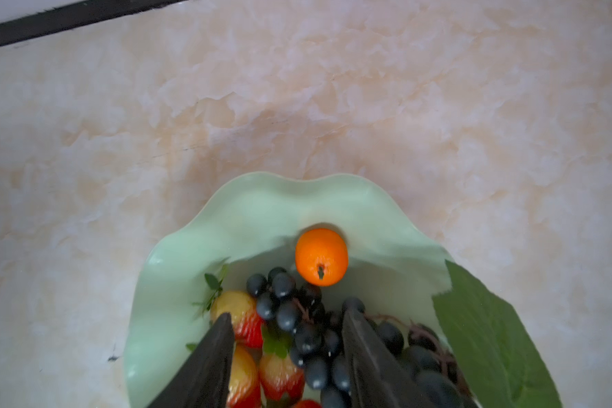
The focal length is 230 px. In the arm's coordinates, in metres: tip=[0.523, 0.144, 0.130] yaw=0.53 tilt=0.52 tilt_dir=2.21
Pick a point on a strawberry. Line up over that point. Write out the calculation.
Strawberry: at (236, 302)
Where the gripper would land: (293, 259)
Gap right in the picture ≈ -0.042 m
Gap up in the picture ≈ -0.024 m
Picture right, in the arm's axes = (cos(yaw), sin(yaw)) = (cos(0.53), sin(0.53)) = (0.863, 0.506)
Picture up, in the arm's axes = (-sin(yaw), cos(yaw)) = (-0.506, 0.863)
Move = gap right × picture right + gap up × picture up = -0.042 × (0.863, 0.506) + (-0.024) × (-0.506, 0.863) = (-0.024, -0.042) m
Goal = tip + move = (0.523, 0.144) + (-0.024, -0.042) = (0.499, 0.102) m
Distance to move = √((-0.024)² + (-0.042)²) = 0.048 m
Lined up before moving (within 0.02 m)? 0.048 ≥ 0.02, so no
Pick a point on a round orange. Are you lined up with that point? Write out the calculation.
Round orange: at (321, 251)
Where the gripper would land: (293, 259)
Gap right in the picture ≈ 0.021 m
Gap up in the picture ≈ 0.013 m
Picture right, in the arm's axes = (cos(yaw), sin(yaw)) = (cos(0.53), sin(0.53)) = (0.863, 0.506)
Picture up, in the arm's axes = (-sin(yaw), cos(yaw)) = (-0.506, 0.863)
Move = gap right × picture right + gap up × picture up = 0.021 × (0.863, 0.506) + 0.013 × (-0.506, 0.863) = (0.012, 0.022) m
Goal = tip + move = (0.523, 0.144) + (0.012, 0.022) = (0.535, 0.166) m
Distance to move = √(0.012² + 0.022²) = 0.025 m
Lined up (within 0.02 m)? 0.025 ≥ 0.02, so no
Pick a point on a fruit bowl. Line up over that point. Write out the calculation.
Fruit bowl: at (247, 226)
Where the gripper would land: (293, 259)
Gap right in the picture ≈ -0.033 m
Gap up in the picture ≈ 0.030 m
Picture right, in the arm's axes = (cos(yaw), sin(yaw)) = (cos(0.53), sin(0.53)) = (0.863, 0.506)
Picture up, in the arm's axes = (-sin(yaw), cos(yaw)) = (-0.506, 0.863)
Move = gap right × picture right + gap up × picture up = -0.033 × (0.863, 0.506) + 0.030 × (-0.506, 0.863) = (-0.044, 0.009) m
Goal = tip + move = (0.523, 0.144) + (-0.044, 0.009) = (0.479, 0.153) m
Distance to move = √((-0.044)² + 0.009²) = 0.045 m
Lined up before moving (within 0.02 m)? 0.045 ≥ 0.02, so no
